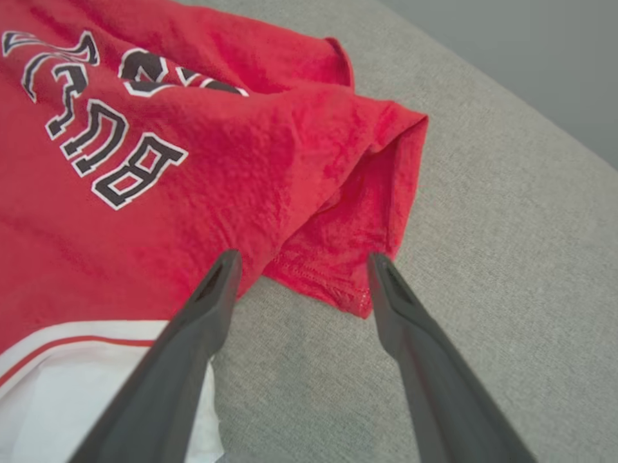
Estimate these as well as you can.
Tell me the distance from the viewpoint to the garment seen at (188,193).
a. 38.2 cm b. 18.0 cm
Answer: b
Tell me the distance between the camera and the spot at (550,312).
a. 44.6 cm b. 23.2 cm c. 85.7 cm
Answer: b
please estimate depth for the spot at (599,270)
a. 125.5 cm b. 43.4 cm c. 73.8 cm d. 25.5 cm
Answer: d
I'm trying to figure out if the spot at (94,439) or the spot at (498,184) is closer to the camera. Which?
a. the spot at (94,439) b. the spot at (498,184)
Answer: a
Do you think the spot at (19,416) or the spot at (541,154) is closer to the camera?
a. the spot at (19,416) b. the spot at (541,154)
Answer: a
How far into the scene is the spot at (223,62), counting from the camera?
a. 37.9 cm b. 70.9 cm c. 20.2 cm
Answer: c
